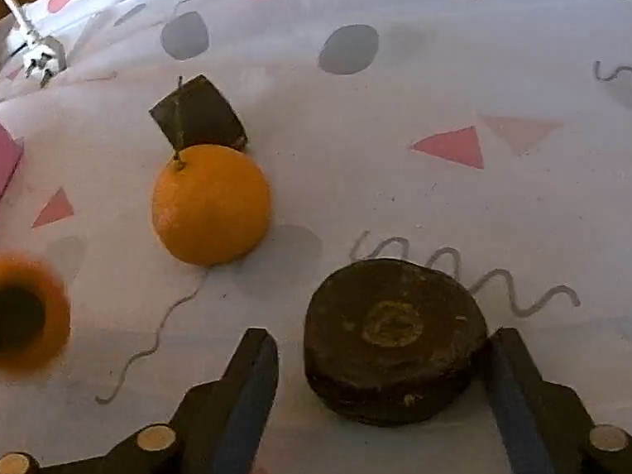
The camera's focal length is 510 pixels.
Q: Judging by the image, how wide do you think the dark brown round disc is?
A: 0.039 m
